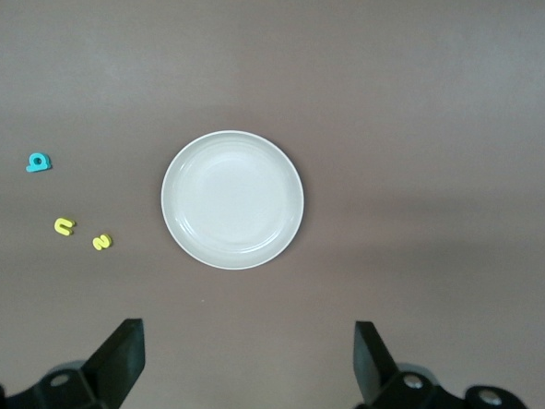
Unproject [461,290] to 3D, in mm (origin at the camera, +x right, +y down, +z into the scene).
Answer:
(291, 132, 545)

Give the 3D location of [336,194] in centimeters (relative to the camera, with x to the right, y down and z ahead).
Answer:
(9.2, -1.5, 51.7)

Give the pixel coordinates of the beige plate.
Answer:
(233, 199)

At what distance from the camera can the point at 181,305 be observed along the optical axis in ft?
1.85

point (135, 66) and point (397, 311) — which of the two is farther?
point (397, 311)

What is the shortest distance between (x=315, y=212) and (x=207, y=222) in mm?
159

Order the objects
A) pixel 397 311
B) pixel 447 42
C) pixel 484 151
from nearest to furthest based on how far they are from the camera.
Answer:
pixel 447 42 < pixel 484 151 < pixel 397 311

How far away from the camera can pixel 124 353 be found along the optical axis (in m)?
0.13

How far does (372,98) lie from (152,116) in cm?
30.6

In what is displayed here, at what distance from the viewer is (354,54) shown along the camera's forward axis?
474 millimetres

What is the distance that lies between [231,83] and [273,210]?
0.19 metres

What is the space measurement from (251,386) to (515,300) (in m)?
0.44

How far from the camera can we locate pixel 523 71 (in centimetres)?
47.4

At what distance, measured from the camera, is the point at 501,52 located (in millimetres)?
469

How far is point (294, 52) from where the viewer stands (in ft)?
1.56

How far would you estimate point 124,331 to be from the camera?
136mm

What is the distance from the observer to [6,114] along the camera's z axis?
503 millimetres

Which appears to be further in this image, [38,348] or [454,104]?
[38,348]
